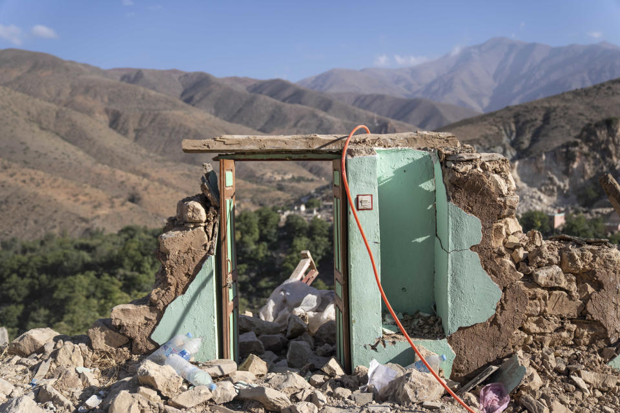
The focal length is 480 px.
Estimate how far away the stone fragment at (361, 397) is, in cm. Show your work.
Edges: (350, 395), (372, 400)
True span ≈ 20.7 cm
Span in pixels = √((372 - 350)² + (400 - 395)²) = 23 px
Distance from the camera = focal length × true span / span in pixels = 480 × 20.7 / 23 = 432.0 cm
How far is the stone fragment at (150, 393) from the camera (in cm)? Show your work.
Edges: (136, 389), (161, 401)
True span ≈ 24.6 cm
Span in pixels = √((161 - 136)² + (401 - 389)²) = 28 px
Distance from the camera = focal length × true span / span in pixels = 480 × 24.6 / 28 = 421.7 cm
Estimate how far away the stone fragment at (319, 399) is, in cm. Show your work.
Edges: (311, 392), (326, 404)
True span ≈ 17.1 cm
Span in pixels = √((326 - 311)² + (404 - 392)²) = 19 px
Distance from the camera = focal length × true span / span in pixels = 480 × 17.1 / 19 = 432.0 cm
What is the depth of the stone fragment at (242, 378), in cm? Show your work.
Edges: (229, 376), (256, 377)
True span ≈ 26.6 cm
Span in pixels = √((256 - 229)² + (377 - 376)²) = 27 px
Distance from the camera = focal length × true span / span in pixels = 480 × 26.6 / 27 = 472.9 cm
